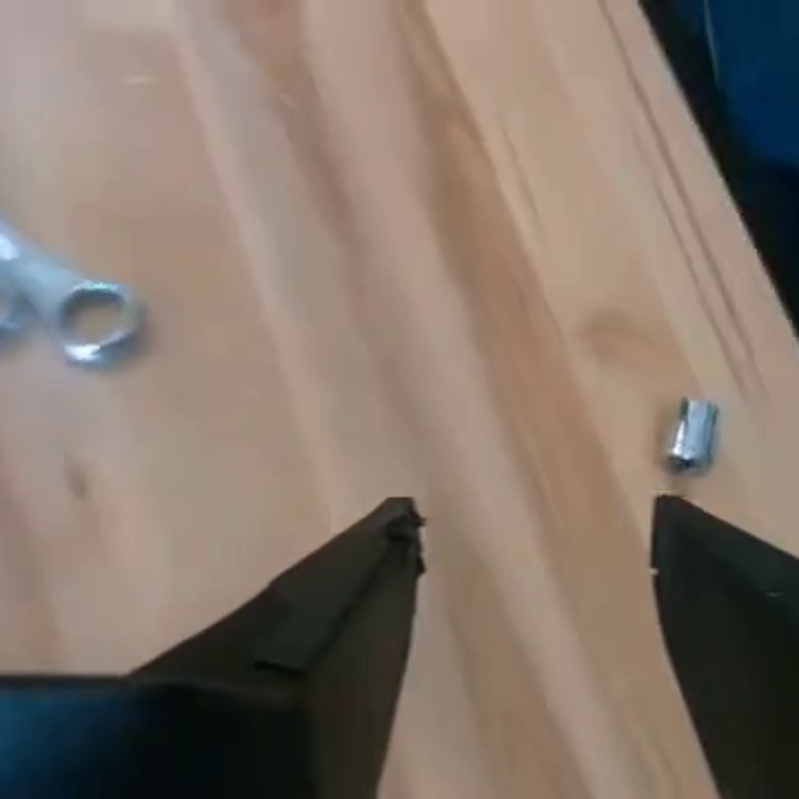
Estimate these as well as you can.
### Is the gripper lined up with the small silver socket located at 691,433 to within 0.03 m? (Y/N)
N

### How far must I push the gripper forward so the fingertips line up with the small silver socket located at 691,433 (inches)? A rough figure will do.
5

